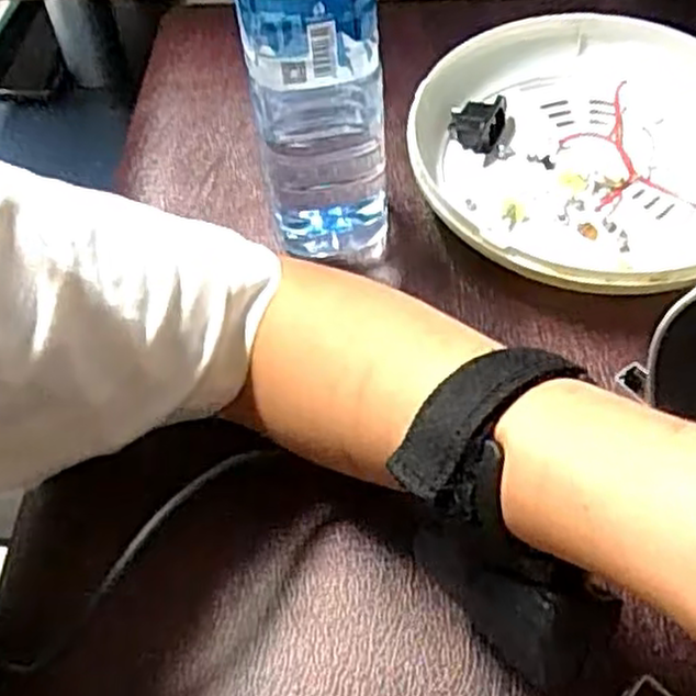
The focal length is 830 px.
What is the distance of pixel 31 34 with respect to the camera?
652 millimetres

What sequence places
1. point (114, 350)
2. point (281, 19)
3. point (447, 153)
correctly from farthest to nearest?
point (447, 153)
point (281, 19)
point (114, 350)

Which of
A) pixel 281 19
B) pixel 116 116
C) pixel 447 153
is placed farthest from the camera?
pixel 116 116

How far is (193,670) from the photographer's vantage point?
0.345m

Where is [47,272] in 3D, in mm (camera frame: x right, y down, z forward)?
(-96, -25, 268)

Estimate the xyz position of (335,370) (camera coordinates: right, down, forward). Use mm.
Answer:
(-4, 7, 290)

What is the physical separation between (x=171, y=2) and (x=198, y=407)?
1.282 feet

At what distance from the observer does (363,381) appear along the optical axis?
0.934ft

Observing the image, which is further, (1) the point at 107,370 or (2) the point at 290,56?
(2) the point at 290,56

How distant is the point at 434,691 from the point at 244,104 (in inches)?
14.20

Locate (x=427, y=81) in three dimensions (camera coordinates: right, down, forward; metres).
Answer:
(0.047, -0.157, 0.477)

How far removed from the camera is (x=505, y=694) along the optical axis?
1.077 feet

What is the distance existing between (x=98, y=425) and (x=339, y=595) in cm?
12.1

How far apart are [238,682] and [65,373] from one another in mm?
144

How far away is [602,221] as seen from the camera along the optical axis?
441 millimetres

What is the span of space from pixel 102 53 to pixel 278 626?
502 mm

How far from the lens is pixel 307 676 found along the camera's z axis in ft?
1.106

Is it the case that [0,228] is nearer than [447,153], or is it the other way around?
[0,228]

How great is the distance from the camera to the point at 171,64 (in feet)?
1.862

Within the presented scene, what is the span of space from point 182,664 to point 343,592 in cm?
6.9

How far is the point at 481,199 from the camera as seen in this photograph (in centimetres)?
46.2

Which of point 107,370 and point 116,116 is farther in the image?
point 116,116

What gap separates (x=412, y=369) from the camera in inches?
11.16
